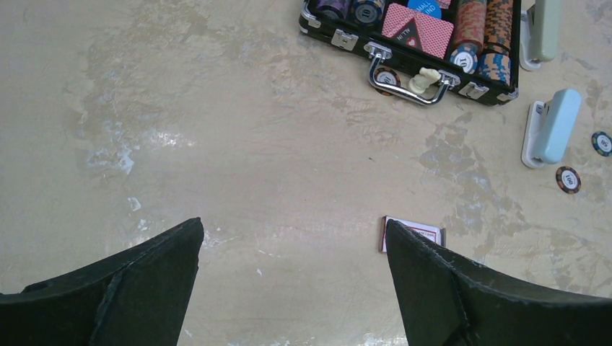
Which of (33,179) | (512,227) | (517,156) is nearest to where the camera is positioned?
(33,179)

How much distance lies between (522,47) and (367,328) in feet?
1.524

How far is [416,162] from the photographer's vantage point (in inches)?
15.06

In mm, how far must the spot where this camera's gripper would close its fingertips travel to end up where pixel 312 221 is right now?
188

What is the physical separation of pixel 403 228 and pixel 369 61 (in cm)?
32.8

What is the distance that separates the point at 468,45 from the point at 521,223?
0.242 metres

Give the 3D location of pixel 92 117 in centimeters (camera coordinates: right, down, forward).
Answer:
(-22.1, -5.9, 31.0)

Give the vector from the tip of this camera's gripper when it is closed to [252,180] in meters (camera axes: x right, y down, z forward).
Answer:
(-0.054, -0.019, 0.183)

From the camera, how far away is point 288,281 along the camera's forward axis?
31.3 cm

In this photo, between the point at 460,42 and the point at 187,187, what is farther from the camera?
the point at 460,42

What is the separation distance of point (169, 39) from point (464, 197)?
1.310 ft

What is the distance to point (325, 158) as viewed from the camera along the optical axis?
356mm

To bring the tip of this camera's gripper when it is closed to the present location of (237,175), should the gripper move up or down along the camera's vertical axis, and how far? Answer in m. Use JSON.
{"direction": "up", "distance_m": 0.024}

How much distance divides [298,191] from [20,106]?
0.285 m

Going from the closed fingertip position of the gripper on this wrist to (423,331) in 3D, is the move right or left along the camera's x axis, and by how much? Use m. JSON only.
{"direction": "right", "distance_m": 0.045}

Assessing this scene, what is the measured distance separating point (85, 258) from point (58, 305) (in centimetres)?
27.0

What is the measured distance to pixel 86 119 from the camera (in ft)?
1.012

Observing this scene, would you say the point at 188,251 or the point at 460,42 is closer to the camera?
the point at 188,251

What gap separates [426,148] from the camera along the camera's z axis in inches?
15.42

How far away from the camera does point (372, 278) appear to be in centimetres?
33.3

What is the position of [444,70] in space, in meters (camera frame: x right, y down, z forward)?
(0.166, -0.131, 0.383)

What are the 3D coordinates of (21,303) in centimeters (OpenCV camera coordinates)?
(-5.2, 2.3, 5.6)

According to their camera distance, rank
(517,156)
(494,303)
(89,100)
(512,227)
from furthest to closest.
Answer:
(517,156) → (512,227) → (89,100) → (494,303)

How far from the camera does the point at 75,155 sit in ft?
0.978

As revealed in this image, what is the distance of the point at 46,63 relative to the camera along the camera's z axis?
314 mm

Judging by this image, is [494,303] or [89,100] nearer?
[494,303]

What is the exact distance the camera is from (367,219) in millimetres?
349
